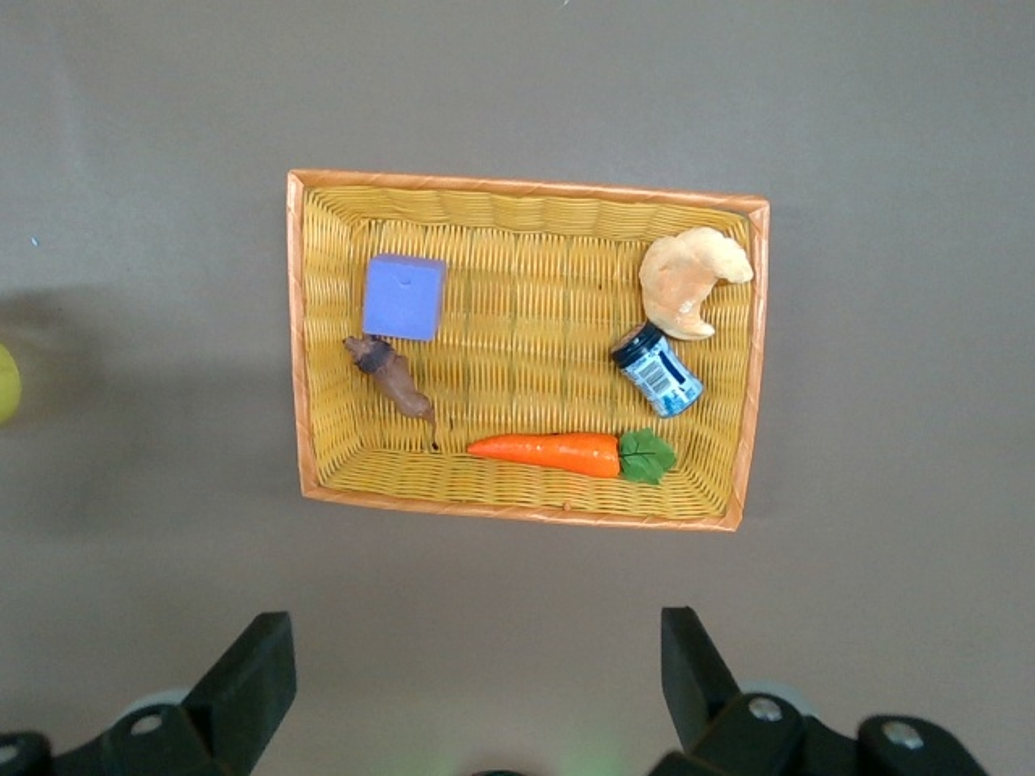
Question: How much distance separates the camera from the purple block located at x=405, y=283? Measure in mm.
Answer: 518 mm.

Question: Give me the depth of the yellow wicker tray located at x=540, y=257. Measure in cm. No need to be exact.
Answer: 56 cm.

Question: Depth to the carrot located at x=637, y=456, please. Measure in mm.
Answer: 569 mm.

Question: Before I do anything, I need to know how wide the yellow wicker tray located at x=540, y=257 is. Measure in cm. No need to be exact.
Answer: 39 cm.

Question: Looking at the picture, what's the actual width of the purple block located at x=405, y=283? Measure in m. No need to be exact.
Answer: 0.06 m.

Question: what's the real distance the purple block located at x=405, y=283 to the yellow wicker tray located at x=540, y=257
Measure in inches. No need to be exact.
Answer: 5 in.

